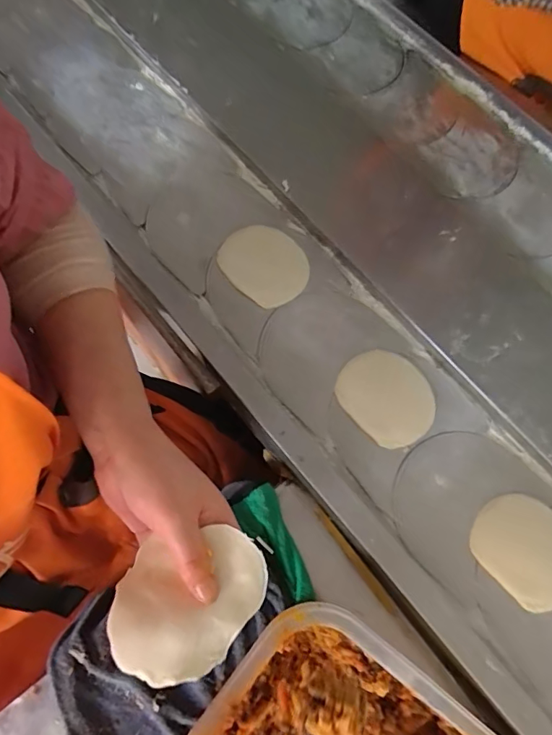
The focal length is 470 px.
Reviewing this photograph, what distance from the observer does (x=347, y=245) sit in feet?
1.688

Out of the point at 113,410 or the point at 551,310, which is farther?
the point at 551,310

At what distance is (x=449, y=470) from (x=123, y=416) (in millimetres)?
307

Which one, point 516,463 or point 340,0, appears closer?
point 516,463

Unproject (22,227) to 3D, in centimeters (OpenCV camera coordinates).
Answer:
(-19.0, -10.5, 35.2)

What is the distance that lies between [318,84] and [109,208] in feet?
1.039

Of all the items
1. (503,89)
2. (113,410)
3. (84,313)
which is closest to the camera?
(113,410)

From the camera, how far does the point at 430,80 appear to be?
613 mm

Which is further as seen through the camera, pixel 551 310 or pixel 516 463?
pixel 551 310

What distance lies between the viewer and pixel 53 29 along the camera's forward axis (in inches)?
24.32

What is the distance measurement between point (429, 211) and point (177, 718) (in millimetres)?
556

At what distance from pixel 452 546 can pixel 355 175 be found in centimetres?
42.3

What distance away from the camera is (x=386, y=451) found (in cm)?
45.8

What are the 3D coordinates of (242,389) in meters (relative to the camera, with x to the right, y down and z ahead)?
(-0.033, 0.022, 0.460)

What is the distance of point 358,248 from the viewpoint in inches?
19.95

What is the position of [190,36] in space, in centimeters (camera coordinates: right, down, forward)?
(-10.5, -40.7, 57.9)

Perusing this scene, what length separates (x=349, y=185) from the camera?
566 millimetres

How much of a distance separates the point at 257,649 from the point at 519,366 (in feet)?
1.181

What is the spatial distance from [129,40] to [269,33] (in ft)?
0.595

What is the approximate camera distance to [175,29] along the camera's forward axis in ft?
1.948

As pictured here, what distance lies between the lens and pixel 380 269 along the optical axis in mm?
504

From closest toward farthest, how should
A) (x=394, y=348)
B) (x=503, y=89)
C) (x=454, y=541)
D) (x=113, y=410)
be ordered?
(x=113, y=410) < (x=454, y=541) < (x=394, y=348) < (x=503, y=89)

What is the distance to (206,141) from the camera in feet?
1.842
